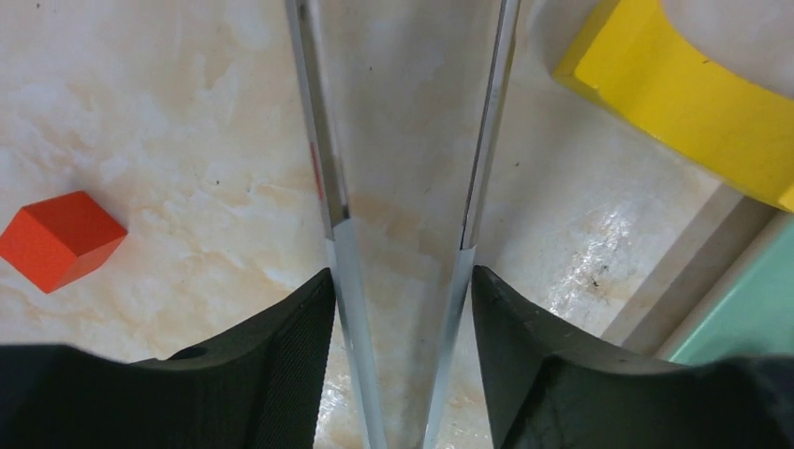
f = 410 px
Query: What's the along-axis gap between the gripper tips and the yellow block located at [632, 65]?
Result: approx. 2.2 cm
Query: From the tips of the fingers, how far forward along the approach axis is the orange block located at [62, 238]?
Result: approx. 0.7 cm
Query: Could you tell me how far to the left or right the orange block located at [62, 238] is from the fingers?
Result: 12.2 cm to the left
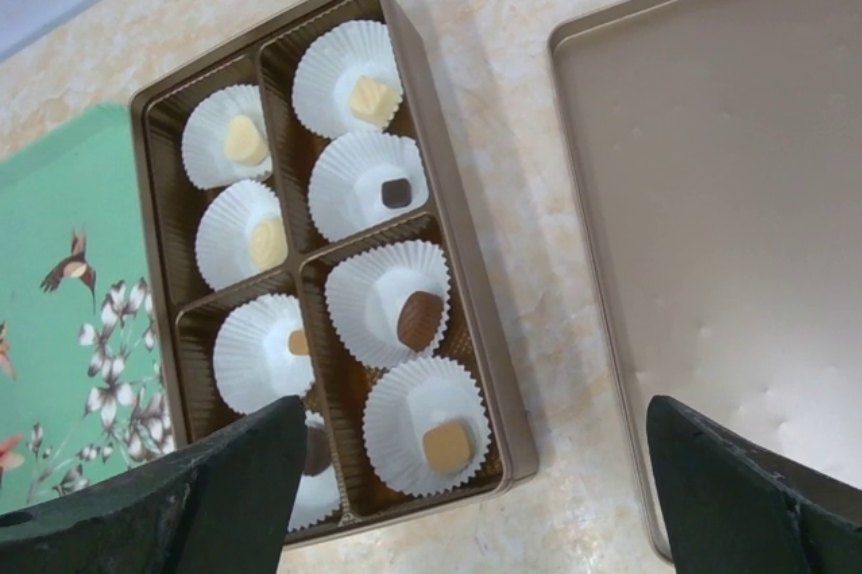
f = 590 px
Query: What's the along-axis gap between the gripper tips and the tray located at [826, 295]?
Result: approx. 12.8 cm
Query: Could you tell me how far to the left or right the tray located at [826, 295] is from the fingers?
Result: 18.0 cm to the right
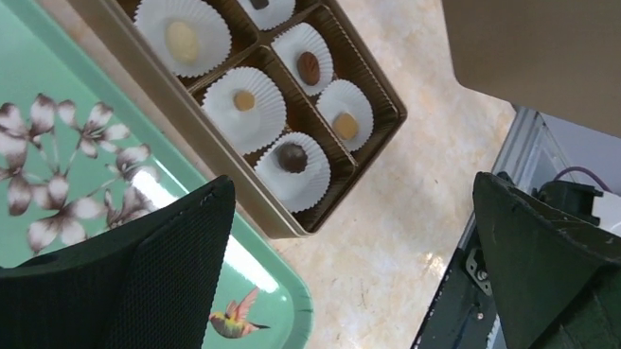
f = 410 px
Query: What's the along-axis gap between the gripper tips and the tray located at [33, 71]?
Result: approx. 14.0 cm
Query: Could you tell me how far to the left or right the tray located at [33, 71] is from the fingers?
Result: 23.3 cm to the left
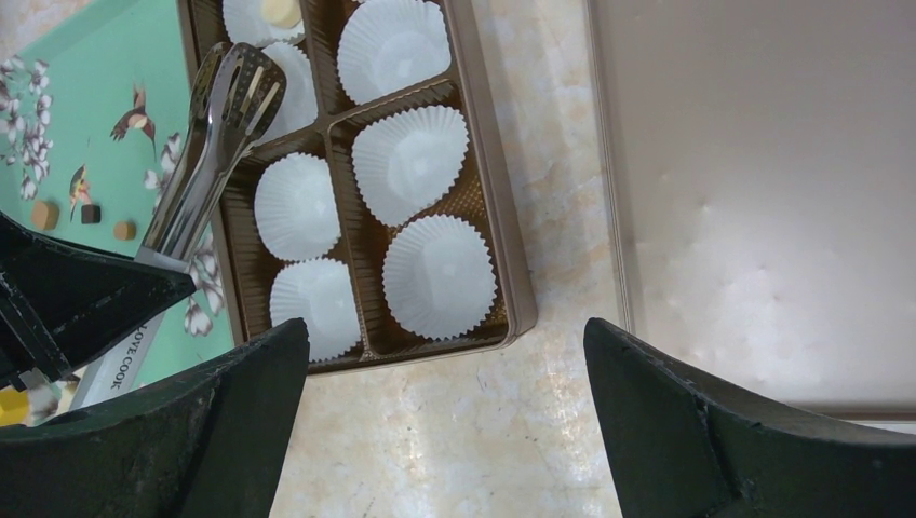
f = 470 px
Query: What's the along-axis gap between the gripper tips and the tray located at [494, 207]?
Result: approx. 11.2 cm
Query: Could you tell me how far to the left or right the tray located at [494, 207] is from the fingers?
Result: 2.4 cm to the right
